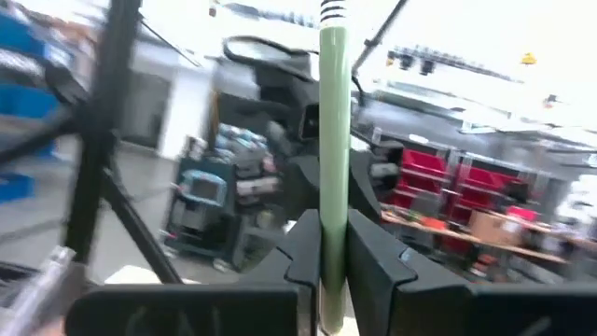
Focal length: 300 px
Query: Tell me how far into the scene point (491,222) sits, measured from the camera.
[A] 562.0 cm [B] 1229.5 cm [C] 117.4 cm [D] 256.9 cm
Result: D
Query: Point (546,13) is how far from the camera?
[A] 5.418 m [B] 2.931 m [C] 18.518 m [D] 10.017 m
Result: B
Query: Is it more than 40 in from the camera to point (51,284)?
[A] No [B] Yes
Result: A
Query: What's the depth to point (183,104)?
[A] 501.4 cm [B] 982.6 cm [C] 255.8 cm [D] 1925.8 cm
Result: A
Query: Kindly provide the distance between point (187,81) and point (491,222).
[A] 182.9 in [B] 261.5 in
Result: A
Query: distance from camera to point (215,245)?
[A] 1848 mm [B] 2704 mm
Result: B
